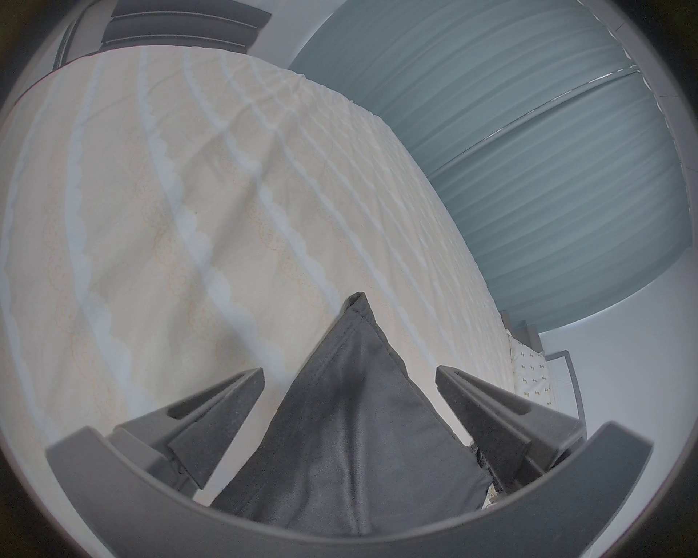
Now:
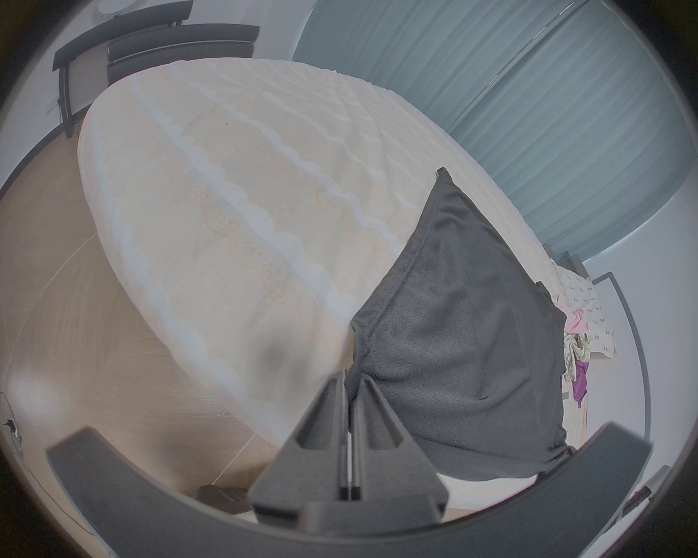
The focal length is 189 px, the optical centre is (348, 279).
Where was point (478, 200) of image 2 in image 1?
[430, 310]
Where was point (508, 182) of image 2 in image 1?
[480, 243]
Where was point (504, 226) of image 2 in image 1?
[460, 336]
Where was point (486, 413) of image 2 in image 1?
out of view
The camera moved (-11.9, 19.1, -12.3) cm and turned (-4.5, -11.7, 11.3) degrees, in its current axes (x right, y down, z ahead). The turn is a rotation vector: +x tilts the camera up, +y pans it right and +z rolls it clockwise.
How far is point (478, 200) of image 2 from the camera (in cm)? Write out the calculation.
Same point in image 1: (430, 310)
Lens distortion: too large to triangulate
Depth ≈ 38.9 cm
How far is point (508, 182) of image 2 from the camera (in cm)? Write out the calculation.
Same point in image 1: (480, 243)
Lens distortion: too large to triangulate
Depth ≈ 109.1 cm
